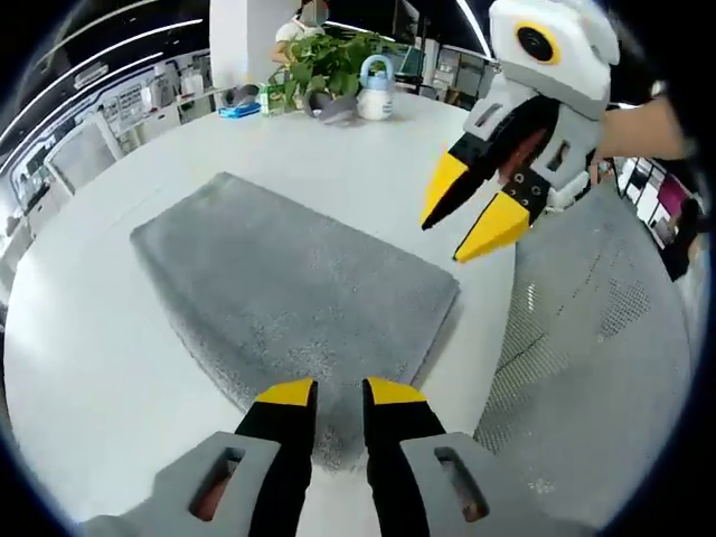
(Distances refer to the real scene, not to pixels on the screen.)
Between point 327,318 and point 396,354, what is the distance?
0.200 ft

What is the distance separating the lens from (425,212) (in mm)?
143

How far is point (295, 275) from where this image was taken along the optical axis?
0.208m

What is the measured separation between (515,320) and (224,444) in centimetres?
24.9

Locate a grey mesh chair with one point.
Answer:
(593, 324)

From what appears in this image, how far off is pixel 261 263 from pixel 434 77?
24.445ft

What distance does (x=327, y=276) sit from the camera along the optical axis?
211mm

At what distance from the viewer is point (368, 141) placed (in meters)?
0.455

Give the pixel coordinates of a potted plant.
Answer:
[324, 62]

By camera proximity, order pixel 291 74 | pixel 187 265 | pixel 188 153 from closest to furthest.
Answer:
pixel 187 265 < pixel 188 153 < pixel 291 74

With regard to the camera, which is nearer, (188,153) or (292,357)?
(292,357)

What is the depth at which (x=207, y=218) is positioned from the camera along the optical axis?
0.253 metres

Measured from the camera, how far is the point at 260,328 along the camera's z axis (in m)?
0.173

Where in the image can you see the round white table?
(101, 369)

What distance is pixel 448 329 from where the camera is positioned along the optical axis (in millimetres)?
187

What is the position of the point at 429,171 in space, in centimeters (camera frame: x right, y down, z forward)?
(13.8, -17.8, 37.8)

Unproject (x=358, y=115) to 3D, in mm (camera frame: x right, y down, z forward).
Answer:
(23, -473, 606)

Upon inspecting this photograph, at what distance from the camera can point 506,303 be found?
207 millimetres

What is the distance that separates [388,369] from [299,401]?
0.094 meters

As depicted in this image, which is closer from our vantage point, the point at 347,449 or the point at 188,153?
the point at 347,449

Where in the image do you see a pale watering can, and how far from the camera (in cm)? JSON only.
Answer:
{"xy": [376, 90], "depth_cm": 51.2}

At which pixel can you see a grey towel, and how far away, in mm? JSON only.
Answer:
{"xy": [301, 286], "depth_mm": 201}
